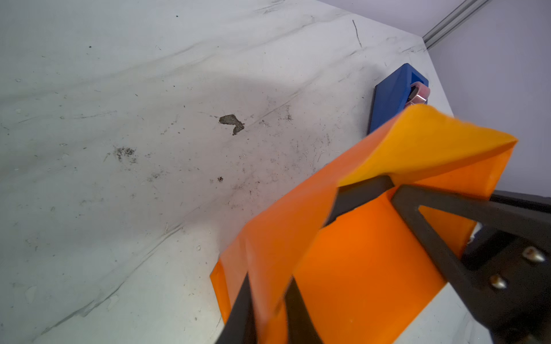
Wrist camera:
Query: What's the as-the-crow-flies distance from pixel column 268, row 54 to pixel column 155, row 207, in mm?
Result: 265
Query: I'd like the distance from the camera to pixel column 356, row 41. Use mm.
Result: 418
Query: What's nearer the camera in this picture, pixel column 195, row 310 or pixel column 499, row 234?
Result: pixel column 499, row 234
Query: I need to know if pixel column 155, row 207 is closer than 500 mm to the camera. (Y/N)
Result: Y
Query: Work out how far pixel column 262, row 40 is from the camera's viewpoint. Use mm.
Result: 315
